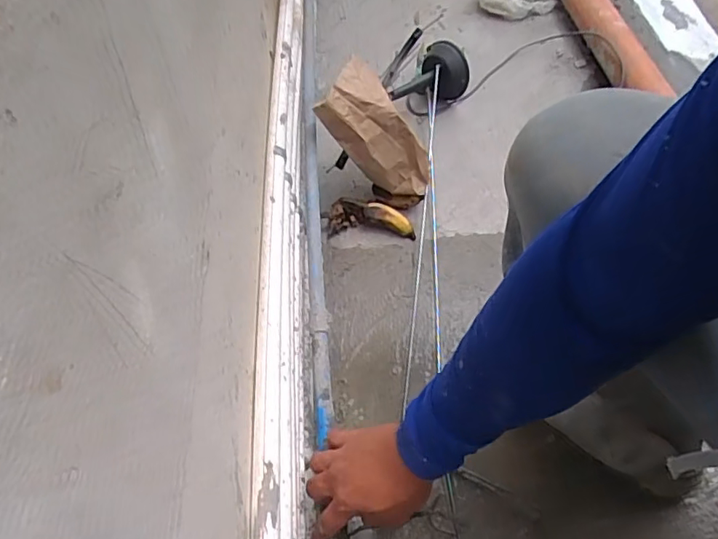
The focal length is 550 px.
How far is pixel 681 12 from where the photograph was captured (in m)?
1.307

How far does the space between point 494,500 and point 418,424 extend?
27.8 centimetres

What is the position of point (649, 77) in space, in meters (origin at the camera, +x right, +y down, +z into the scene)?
(0.582, -0.383, 1.085)

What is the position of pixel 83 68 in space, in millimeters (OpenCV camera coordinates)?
(-123, -90, 251)

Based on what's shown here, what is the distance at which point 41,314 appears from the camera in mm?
207

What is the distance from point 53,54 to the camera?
22.5 cm

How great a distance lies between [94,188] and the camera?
25.8cm

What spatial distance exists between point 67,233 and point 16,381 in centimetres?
6.7

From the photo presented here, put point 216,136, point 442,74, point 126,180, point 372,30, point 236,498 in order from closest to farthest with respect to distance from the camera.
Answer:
point 126,180 < point 236,498 < point 216,136 < point 442,74 < point 372,30

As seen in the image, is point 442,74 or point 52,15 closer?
point 52,15

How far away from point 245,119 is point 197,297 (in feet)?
0.955

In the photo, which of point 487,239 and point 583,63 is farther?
point 583,63

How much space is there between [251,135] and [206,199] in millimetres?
213

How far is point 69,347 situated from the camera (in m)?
0.225

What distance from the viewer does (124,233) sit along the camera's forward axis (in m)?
0.285

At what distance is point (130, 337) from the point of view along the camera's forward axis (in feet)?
0.934

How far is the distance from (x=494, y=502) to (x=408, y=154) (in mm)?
554

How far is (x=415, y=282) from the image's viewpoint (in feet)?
3.016

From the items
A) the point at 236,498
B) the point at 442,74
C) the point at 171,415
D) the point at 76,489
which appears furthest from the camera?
the point at 442,74

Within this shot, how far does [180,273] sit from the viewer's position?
1.270 feet

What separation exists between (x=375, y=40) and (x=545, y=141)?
0.970 metres

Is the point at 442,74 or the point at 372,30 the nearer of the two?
the point at 442,74

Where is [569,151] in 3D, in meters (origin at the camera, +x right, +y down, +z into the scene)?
(0.174, -0.098, 0.451)
